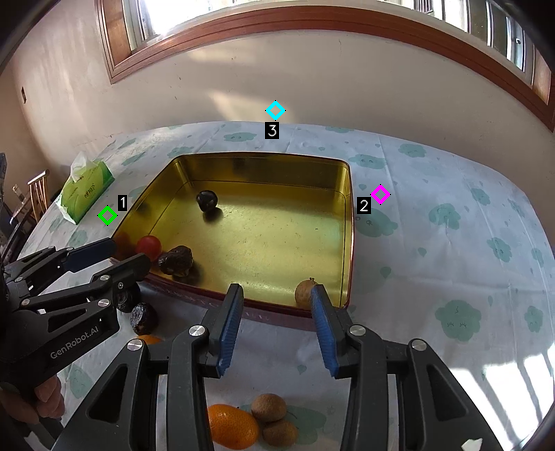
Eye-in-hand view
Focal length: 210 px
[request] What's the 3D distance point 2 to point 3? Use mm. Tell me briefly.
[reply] The direct distance between point 2 and point 3 works out to 400 mm.
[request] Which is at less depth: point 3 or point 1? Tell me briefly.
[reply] Point 3 and point 1 differ in depth, and the closer of them is point 1.
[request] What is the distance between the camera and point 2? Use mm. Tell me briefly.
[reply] Point 2 is at a depth of 258 mm.
